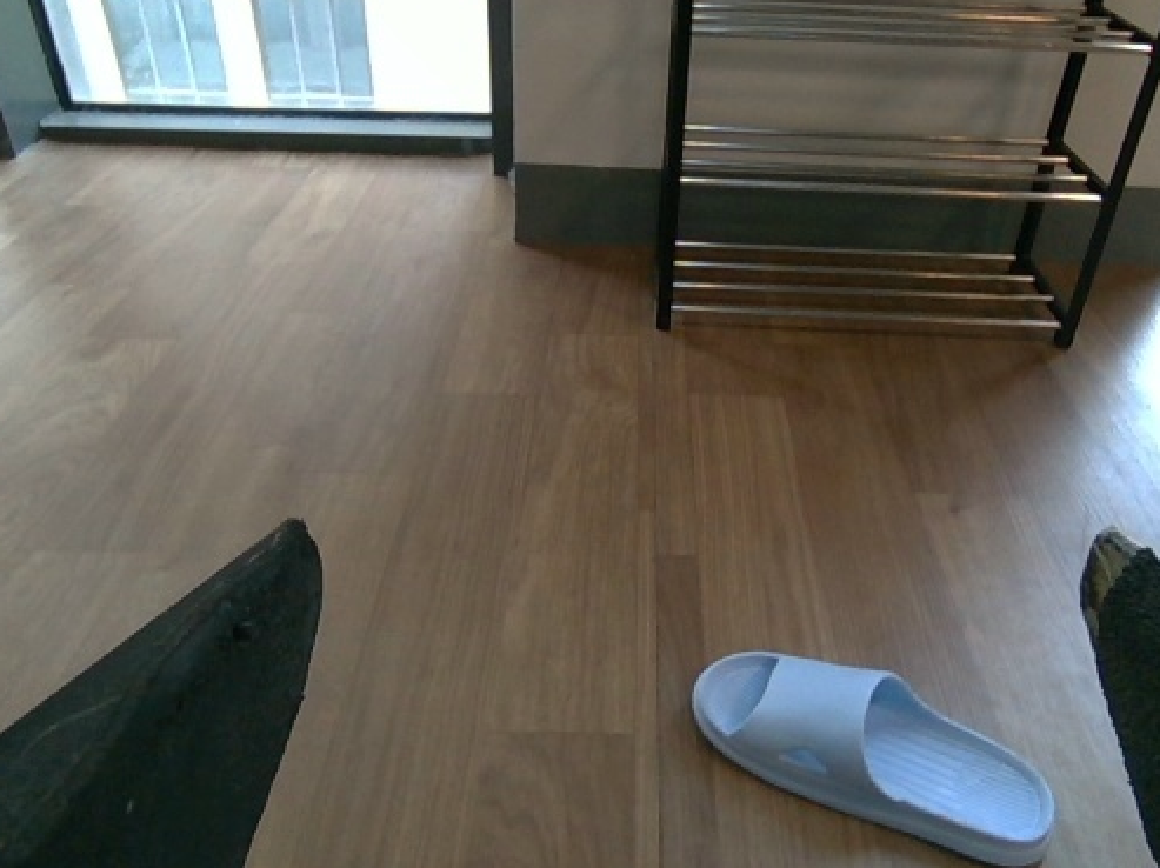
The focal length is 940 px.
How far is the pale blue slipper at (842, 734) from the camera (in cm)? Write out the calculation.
Physical span: about 23.7 cm
Edge pixels: (696, 681), (1052, 810)
Apparent span = sqrt((1052 - 696)^2 + (810 - 681)^2) = 379 px
Depth = focal length * physical span / apparent span = 940 * 23.7 / 379 = 58.8 cm
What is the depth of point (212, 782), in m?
0.08
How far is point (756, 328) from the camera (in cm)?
114.4
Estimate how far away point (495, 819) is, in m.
0.61
